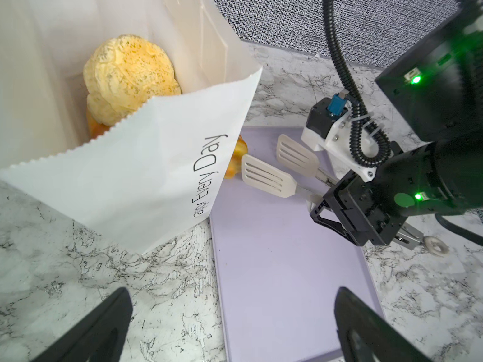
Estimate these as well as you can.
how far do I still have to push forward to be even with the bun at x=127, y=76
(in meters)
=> About 0.148 m along the axis.
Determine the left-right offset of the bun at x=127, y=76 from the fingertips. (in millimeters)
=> Approximately 91 mm left.
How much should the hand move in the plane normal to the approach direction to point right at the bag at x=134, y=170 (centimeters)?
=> Move the gripper 4.8 cm left and 4.4 cm up.
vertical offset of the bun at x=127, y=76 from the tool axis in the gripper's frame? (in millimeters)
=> For the arm to point straight at the bun at x=127, y=76, its up/down shift in the end effector's frame is 82 mm up.
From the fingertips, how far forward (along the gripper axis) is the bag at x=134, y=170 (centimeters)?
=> It's 3.6 cm.
